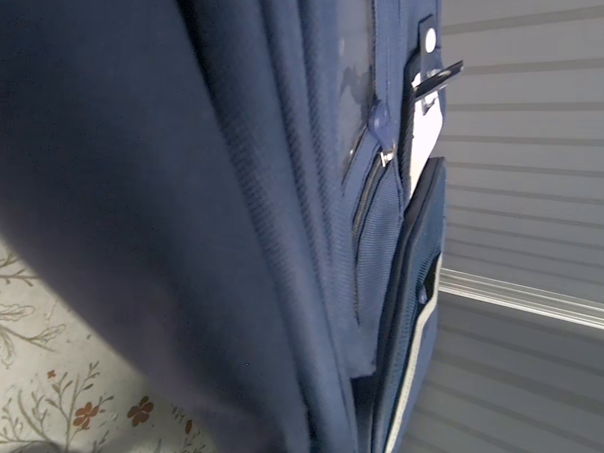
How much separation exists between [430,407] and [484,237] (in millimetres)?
346

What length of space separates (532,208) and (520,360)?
1.069 ft

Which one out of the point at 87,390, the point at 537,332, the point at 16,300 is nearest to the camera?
the point at 16,300

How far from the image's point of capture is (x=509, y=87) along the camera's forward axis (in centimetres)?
48.7

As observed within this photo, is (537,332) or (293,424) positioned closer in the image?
(293,424)

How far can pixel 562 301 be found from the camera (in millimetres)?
789

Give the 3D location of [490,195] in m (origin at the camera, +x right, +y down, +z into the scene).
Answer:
(0.309, -0.048, 0.651)

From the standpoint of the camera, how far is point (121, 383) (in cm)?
20.0

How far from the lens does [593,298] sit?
0.76 meters

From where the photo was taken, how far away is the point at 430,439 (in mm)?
772

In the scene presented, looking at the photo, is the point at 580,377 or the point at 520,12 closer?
the point at 520,12

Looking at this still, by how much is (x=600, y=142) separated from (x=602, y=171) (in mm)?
52

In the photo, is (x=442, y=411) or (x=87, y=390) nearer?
(x=87, y=390)

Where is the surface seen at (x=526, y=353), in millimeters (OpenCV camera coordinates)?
(445, 239, 789)

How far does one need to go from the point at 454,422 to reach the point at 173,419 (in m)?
0.71

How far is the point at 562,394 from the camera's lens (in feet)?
2.41

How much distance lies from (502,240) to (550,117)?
291mm

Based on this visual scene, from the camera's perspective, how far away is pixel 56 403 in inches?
6.69

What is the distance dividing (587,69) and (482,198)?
10.18 inches

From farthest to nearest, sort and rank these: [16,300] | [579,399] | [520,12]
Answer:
[579,399] → [520,12] → [16,300]

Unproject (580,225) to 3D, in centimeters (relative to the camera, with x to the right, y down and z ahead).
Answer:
(43.1, -0.1, 62.1)

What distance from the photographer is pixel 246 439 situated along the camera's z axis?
76 millimetres

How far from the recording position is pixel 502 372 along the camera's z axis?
2.584 feet
